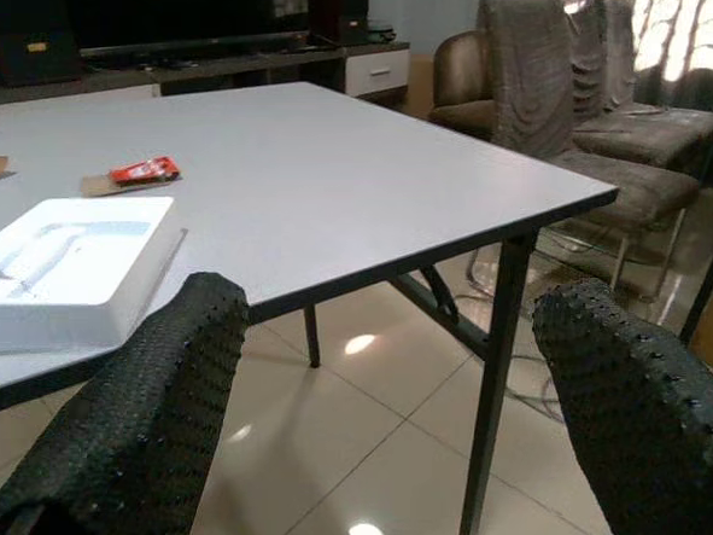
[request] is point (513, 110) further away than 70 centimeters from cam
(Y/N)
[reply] Y
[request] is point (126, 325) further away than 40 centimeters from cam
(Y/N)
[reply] N
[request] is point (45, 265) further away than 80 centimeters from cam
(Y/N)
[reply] N
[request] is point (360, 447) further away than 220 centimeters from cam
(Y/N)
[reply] N
